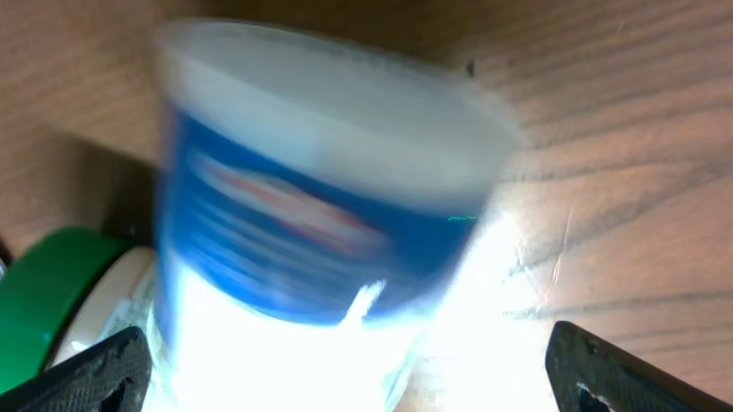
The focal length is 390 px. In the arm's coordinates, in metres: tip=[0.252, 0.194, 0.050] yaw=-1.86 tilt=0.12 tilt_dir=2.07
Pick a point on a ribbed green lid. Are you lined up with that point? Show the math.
Ribbed green lid: pixel (47, 282)
Going straight down, the gripper lands at: (345, 321)
Offset right in the image ~ -0.088 m
Offset up in the image ~ 0.003 m
Image right, in the arm's axes = (cos(yaw), sin(yaw)) = (cos(-1.86), sin(-1.86)) = (-0.285, -0.958)
Image up, in the arm's axes = (-sin(yaw), cos(yaw)) = (0.958, -0.285)
Move = offset right * image right + offset up * image up = -0.088 * (-0.285, -0.958) + 0.003 * (0.958, -0.285) = (0.028, 0.083) m
Goal = tip + move = (0.252, 0.194) + (0.028, 0.083) = (0.280, 0.277) m
Distance to move = sqrt(0.028**2 + 0.083**2) = 0.088 m
Lined up (within 0.02 m)? 0.088 >= 0.02, so no
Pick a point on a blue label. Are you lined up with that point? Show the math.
Blue label: pixel (287, 252)
Going straight down, the gripper lands at: (345, 321)
Offset right in the image ~ -0.015 m
Offset up in the image ~ 0.019 m
Image right, in the arm's axes = (cos(yaw), sin(yaw)) = (cos(-1.86), sin(-1.86)) = (-0.285, -0.958)
Image up, in the arm's axes = (-sin(yaw), cos(yaw)) = (0.958, -0.285)
Move = offset right * image right + offset up * image up = -0.015 * (-0.285, -0.958) + 0.019 * (0.958, -0.285) = (0.022, 0.009) m
Goal = tip + move = (0.252, 0.194) + (0.022, 0.009) = (0.274, 0.203) m
Distance to move = sqrt(0.022**2 + 0.009**2) = 0.024 m
Lined up (within 0.02 m)? 0.024 >= 0.02, so no
